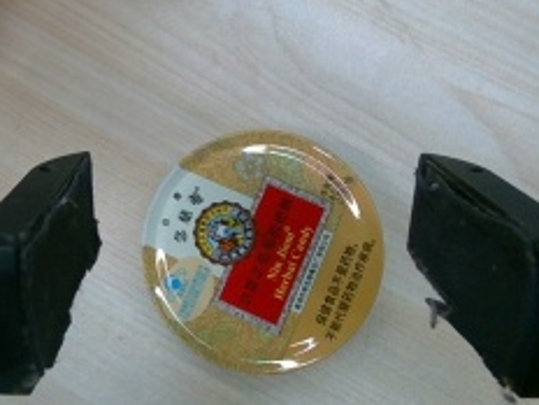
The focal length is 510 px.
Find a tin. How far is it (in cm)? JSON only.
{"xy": [263, 252], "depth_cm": 14.5}
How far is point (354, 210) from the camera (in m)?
0.144
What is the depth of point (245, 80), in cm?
17.3
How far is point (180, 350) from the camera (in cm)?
16.6
